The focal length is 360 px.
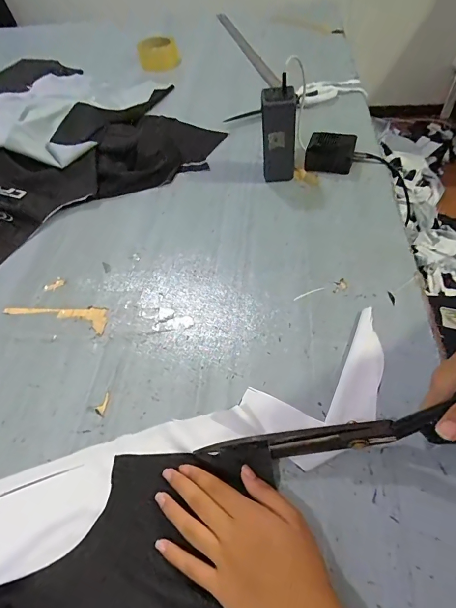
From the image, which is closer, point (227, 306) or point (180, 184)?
point (227, 306)

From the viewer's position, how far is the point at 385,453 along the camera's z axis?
0.339 meters

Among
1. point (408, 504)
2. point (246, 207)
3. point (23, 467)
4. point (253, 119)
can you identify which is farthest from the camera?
point (253, 119)

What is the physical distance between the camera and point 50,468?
14.18 inches

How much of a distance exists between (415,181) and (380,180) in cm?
115.5

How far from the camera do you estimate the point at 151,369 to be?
1.364ft

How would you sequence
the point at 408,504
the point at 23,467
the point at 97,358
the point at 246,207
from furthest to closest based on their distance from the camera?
the point at 246,207 > the point at 97,358 > the point at 23,467 > the point at 408,504

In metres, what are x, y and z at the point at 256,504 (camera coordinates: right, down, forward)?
(0.024, 0.167, 0.301)

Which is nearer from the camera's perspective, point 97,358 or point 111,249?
point 97,358

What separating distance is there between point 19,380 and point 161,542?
0.820ft

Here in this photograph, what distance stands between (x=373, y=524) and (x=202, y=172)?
56.8cm

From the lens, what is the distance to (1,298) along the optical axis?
1.640ft

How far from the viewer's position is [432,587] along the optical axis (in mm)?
277

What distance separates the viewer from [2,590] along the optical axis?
0.294 m

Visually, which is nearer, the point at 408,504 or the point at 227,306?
the point at 408,504

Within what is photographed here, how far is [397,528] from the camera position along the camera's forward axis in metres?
0.303

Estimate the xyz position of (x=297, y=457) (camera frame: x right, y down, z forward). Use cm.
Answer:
(6.4, 14.3, 33.8)

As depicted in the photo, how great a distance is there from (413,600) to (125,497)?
246 mm

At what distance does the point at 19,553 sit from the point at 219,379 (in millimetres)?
233

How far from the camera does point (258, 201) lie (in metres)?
0.584

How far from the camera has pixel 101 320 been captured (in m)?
0.468

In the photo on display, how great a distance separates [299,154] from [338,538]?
0.536 m

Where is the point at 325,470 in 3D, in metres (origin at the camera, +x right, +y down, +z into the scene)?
(0.090, 0.154, 0.334)
